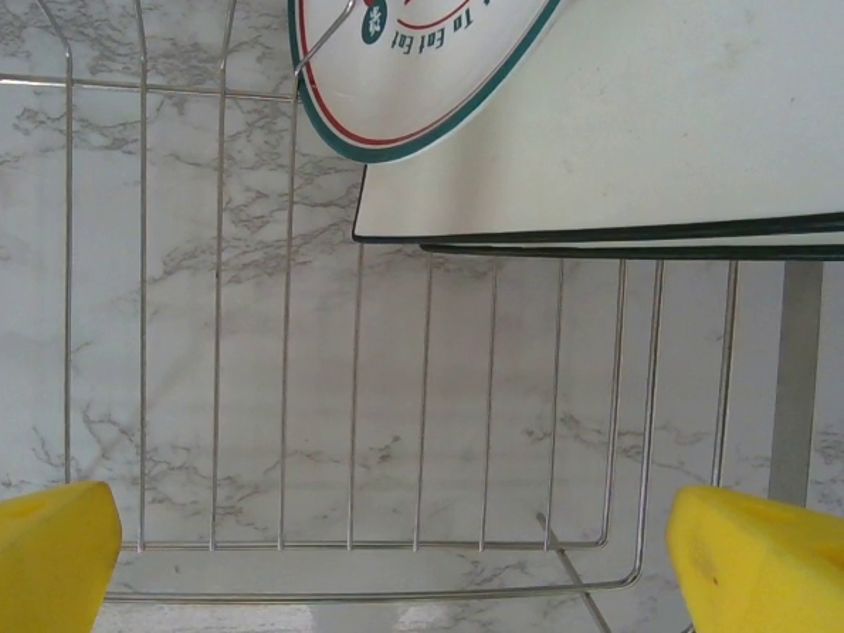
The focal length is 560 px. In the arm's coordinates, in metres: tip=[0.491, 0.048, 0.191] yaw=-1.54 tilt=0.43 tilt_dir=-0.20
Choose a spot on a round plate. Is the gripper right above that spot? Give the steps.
Round plate: at (441, 23)
Spot straight below the gripper: (356, 368)
Gap right in the picture ≈ 0.023 m
Gap up in the picture ≈ 0.118 m
Picture right, in the arm's axes = (cos(yaw), sin(yaw)) = (cos(-1.54), sin(-1.54)) = (0.031, -1.000)
Picture up, in the arm's axes = (-sin(yaw), cos(yaw)) = (1.000, 0.031)
Move = gap right × picture right + gap up × picture up = 0.023 × (0.031, -1.000) + 0.118 × (1.000, 0.031) = (0.119, -0.019) m
Goal = tip + move = (0.491, 0.048) + (0.119, -0.019) = (0.610, 0.029) m
Length of the move = √(0.119² + (-0.019)²) = 0.121 m
Lined up (within 0.02 m)? 0.121 ≥ 0.02, so no
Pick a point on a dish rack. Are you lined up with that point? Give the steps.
Dish rack: at (802, 277)
Spot straight below the gripper: (356, 368)
Gap right in the picture ≈ 0.134 m
Gap up in the picture ≈ 0.041 m
Picture right, in the arm's axes = (cos(yaw), sin(yaw)) = (cos(-1.54), sin(-1.54)) = (0.031, -1.000)
Picture up, in the arm's axes = (-sin(yaw), cos(yaw)) = (1.000, 0.031)
Move = gap right × picture right + gap up × picture up = 0.134 × (0.031, -1.000) + 0.041 × (1.000, 0.031) = (0.045, -0.133) m
Goal = tip + move = (0.491, 0.048) + (0.045, -0.133) = (0.536, -0.085) m
Length of the move = √(0.045² + (-0.133)²) = 0.140 m
Lined up (within 0.02 m)? 0.140 ≥ 0.02, so no
